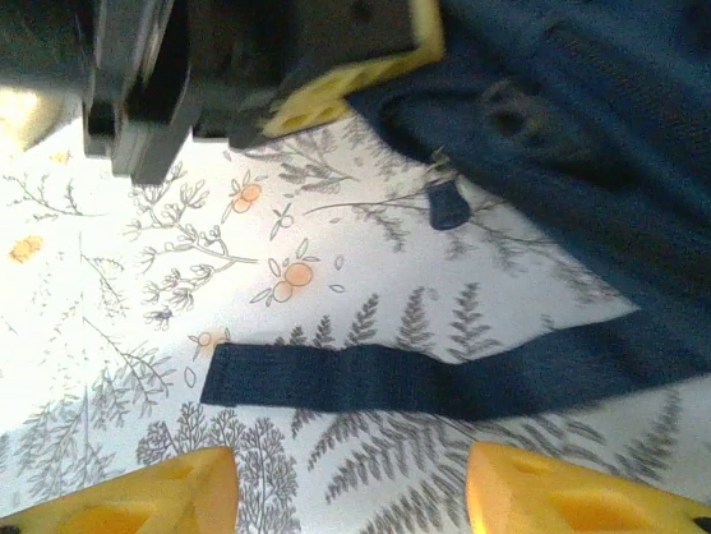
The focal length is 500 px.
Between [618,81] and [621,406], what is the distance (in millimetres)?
95

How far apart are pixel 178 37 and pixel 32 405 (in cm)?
18.8

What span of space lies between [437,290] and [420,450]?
0.059 m

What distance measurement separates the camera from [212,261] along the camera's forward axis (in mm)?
228

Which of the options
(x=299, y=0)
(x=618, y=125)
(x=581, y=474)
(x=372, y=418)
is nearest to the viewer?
(x=581, y=474)

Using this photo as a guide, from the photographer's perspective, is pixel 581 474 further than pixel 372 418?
No

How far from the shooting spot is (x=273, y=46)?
10.8 centimetres

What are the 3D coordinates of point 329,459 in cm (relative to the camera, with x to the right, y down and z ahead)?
(-0.9, 6.6, 16.8)

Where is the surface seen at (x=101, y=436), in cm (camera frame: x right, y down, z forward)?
(-10.3, 6.8, 19.6)

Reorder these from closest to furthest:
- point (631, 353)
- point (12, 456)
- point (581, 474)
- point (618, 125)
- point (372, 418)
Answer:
1. point (581, 474)
2. point (618, 125)
3. point (631, 353)
4. point (372, 418)
5. point (12, 456)

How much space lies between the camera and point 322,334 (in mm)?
194

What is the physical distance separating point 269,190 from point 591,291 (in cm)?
14.8

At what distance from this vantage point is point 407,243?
20.6cm

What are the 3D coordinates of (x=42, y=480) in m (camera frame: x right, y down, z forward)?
(-0.125, 0.085, 0.192)

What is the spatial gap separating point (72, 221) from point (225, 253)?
106 mm

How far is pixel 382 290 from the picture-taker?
197mm

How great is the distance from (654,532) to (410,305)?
132mm

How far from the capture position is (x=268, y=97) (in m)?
0.109

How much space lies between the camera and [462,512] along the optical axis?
0.492 ft

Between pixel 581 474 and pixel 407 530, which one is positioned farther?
pixel 407 530

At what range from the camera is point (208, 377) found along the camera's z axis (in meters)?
0.195

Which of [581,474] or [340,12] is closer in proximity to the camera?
[581,474]

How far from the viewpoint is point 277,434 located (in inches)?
6.99
